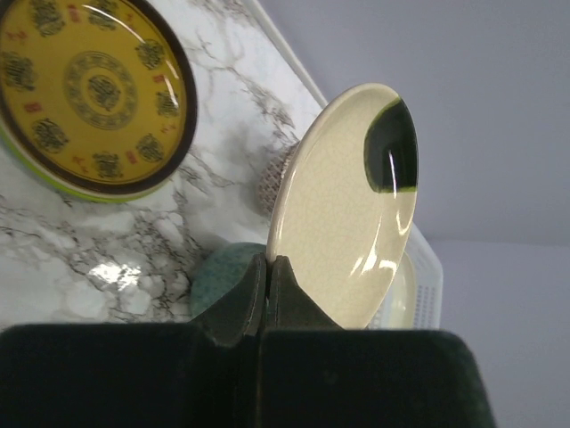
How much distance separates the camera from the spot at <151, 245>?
Maybe 31.0 cm.
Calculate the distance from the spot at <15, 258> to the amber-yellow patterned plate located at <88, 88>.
Approximately 12.6 cm.
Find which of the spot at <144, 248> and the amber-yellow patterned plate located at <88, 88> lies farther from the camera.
The spot at <144, 248>, by depth.
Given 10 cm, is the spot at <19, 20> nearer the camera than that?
Nope
